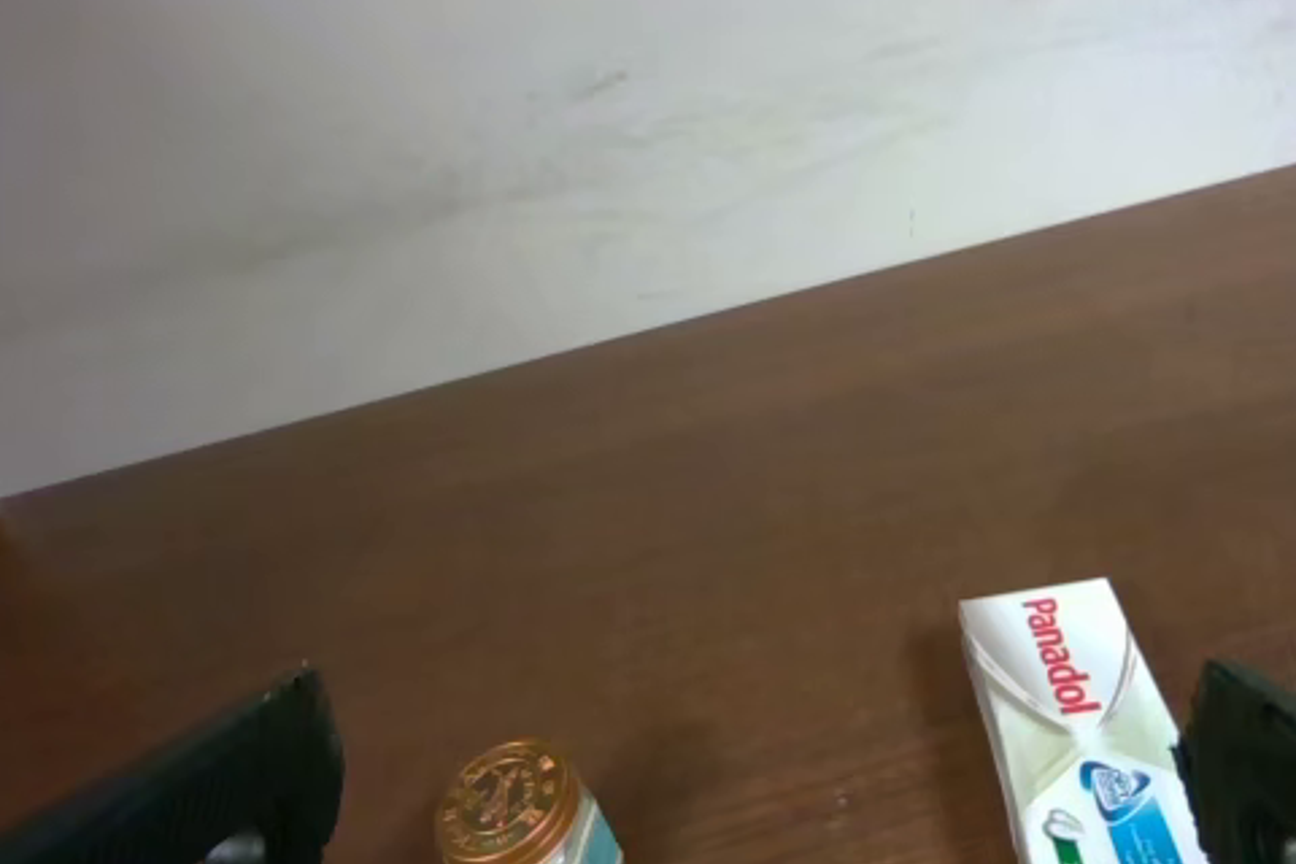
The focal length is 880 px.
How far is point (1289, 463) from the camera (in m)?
0.362
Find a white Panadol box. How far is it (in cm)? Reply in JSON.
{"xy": [1075, 714], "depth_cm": 25.0}
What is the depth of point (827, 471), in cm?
43.6
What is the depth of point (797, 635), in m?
0.344
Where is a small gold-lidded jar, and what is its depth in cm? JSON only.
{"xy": [525, 832], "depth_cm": 23.0}
